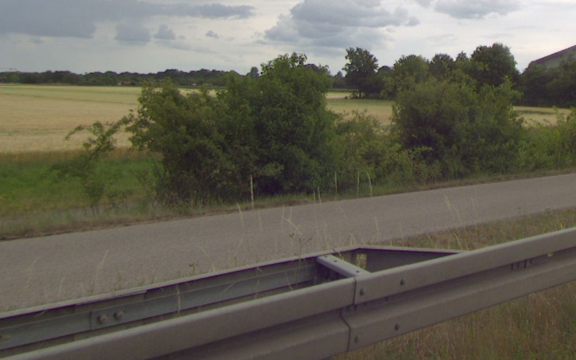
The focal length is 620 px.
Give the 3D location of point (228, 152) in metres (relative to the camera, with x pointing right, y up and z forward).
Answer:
(-0.93, 0.44, 10.23)

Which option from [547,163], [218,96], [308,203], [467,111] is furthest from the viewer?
[547,163]

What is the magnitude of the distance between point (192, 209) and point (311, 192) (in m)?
2.62

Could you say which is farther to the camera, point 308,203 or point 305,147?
point 305,147

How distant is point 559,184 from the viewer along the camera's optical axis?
1079cm

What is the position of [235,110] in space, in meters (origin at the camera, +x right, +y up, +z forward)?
(-0.81, 1.05, 9.86)

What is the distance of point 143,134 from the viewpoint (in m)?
9.86

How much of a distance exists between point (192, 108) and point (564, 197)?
609 centimetres

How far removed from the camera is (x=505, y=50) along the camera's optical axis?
72223 millimetres

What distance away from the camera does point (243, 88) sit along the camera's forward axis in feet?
34.5

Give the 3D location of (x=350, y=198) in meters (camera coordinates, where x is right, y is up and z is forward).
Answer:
(0.96, -0.28, 9.44)

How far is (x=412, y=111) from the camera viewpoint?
13.0m

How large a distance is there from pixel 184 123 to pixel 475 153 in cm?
627

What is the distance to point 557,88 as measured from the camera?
65.9m

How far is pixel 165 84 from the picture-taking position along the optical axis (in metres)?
10.4

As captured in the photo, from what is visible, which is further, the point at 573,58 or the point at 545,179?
the point at 573,58

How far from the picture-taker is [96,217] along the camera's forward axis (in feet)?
26.0

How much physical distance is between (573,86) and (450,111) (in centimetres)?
6092

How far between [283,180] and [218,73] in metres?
2.08

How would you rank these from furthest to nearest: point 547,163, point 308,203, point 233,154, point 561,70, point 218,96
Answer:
point 561,70 > point 547,163 > point 218,96 > point 233,154 > point 308,203

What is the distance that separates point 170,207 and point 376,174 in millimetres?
3698

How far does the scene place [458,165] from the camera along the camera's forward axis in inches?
482

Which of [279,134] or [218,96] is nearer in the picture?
[279,134]
